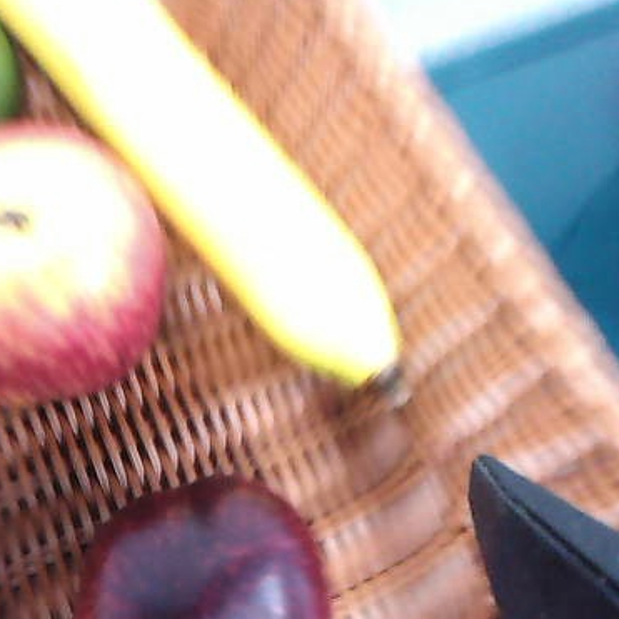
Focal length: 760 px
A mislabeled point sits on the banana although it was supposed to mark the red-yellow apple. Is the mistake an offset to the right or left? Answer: right
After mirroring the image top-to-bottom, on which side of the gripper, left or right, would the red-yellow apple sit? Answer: left
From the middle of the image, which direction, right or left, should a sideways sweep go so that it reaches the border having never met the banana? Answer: right
